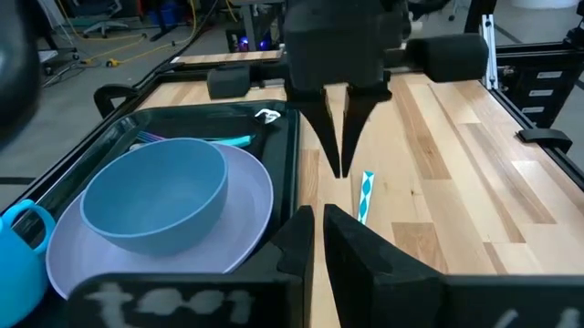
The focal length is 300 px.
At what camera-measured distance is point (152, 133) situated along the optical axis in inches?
21.24

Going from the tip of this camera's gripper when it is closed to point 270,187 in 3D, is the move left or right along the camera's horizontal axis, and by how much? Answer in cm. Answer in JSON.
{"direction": "left", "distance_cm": 3.8}

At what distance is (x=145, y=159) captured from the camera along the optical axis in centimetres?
35.8

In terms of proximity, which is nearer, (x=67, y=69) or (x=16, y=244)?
(x=16, y=244)

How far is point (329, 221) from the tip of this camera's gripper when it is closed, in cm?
1.8

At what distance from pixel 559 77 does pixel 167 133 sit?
0.837m

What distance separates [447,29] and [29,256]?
3.977m

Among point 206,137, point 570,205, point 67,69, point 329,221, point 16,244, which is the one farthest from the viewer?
point 67,69

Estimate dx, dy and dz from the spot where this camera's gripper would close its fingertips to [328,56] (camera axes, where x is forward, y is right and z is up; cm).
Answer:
(3.9, 0.8, 7.5)

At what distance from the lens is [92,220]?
0.280m

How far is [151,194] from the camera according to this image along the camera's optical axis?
0.366 m

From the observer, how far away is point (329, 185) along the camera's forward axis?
40.2 centimetres

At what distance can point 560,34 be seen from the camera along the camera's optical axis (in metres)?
2.909

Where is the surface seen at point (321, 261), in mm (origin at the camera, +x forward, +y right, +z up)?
(314, 30, -100)

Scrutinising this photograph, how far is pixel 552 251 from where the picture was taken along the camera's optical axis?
0.298 meters

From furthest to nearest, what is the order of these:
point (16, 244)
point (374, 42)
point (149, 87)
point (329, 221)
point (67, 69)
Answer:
point (67, 69) > point (149, 87) > point (16, 244) > point (374, 42) > point (329, 221)

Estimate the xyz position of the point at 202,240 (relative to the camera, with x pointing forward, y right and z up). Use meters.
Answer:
(0.333, -0.104, -0.084)

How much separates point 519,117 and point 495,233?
0.278 m

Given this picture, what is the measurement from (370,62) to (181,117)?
502mm

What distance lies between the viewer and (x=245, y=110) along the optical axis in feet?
1.837

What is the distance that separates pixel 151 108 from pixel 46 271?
35.7 centimetres

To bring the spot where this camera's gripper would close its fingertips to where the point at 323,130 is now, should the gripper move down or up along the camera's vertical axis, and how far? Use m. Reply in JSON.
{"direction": "up", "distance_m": 0.047}

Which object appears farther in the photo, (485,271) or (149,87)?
(149,87)

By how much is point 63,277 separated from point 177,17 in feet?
16.106

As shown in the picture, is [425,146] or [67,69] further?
[67,69]

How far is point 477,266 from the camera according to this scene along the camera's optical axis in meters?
0.293

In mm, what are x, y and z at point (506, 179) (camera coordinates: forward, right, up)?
(380, 277, -17)
